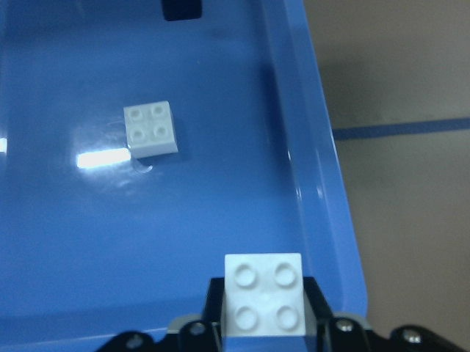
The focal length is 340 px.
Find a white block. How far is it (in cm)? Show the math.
Position in the image: (263, 282)
Opposite edges: (264, 253), (265, 335)
Apparent span = sqrt((265 - 264)^2 + (335 - 253)^2) = 82 px
True span ≈ 3.1 cm
Depth = focal length * true span / apparent span = 340 * 3.1 / 82 = 12.9 cm
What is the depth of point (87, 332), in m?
0.216
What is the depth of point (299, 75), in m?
0.242
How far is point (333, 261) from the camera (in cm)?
20.8
